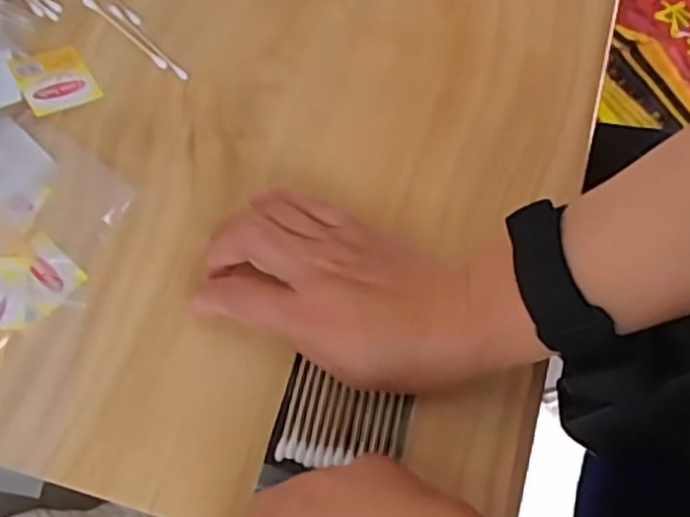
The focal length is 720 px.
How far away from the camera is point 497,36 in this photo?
43.3 centimetres

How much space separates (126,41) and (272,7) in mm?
89

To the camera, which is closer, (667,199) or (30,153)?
(667,199)

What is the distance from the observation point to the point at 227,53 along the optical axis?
0.417 meters

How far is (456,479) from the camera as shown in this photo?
34.4cm

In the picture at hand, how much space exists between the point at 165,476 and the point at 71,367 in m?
0.073

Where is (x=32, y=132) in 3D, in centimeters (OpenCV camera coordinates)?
(-17.5, -7.0, 39.9)

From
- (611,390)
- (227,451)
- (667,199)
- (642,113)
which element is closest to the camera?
(667,199)

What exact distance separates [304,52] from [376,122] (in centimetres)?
6.1

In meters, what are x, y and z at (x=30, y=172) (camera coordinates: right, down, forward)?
(-0.172, -0.047, 0.390)

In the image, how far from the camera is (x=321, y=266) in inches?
12.74

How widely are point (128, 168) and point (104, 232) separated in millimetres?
39

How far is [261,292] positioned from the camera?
12.72 inches

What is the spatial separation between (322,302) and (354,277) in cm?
1.8

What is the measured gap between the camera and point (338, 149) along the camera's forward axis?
39.3 cm

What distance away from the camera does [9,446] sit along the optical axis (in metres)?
0.344

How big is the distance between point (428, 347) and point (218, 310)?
9.8cm

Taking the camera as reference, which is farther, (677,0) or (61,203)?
(677,0)

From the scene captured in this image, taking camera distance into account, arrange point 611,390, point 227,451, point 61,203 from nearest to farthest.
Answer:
point 611,390, point 227,451, point 61,203

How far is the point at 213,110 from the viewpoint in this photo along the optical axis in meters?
0.404

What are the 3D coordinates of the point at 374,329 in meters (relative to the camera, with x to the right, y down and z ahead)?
(0.013, 0.031, 0.312)

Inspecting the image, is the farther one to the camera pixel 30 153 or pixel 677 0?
pixel 677 0

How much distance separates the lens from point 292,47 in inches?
16.40
